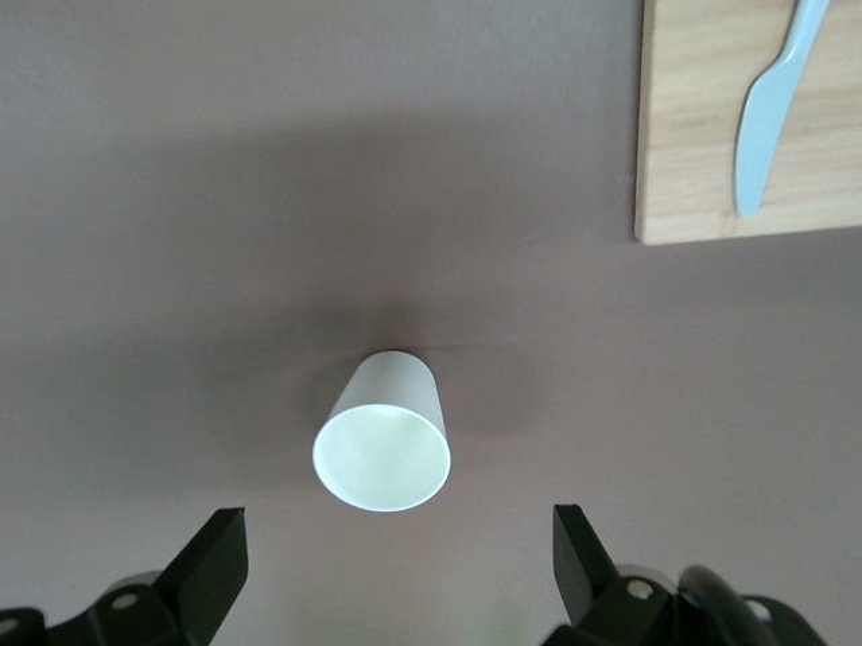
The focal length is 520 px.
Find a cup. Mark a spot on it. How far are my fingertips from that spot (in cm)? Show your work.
Where the fingertips would meet: at (399, 514), depth ≈ 16.4 cm
Cup: at (381, 456), depth ≈ 33.2 cm
Forward = object depth - fingertip depth = 33.2 - 16.4 = 16.8 cm
Right of the fingertips ≈ -2.2 cm
Down from the fingertips ≈ 2.4 cm
Straight-line distance = sqrt(forward^2 + right^2 + down^2) = sqrt(16.8^2 + (-2.2)^2 + 2.4^2) = 17.1 cm
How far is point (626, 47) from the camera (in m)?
0.272
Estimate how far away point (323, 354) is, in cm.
35.5
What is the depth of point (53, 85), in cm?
28.6
